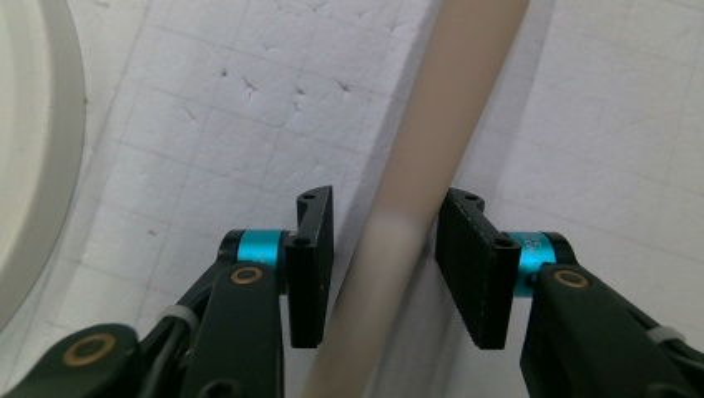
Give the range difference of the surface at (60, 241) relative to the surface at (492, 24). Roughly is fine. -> 3 cm
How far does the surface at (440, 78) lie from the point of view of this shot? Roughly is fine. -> 8 cm
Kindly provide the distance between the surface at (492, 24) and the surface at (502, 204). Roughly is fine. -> 5 cm
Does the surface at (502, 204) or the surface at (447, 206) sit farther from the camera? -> The surface at (502, 204)
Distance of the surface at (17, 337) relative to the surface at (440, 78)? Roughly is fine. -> 14 cm
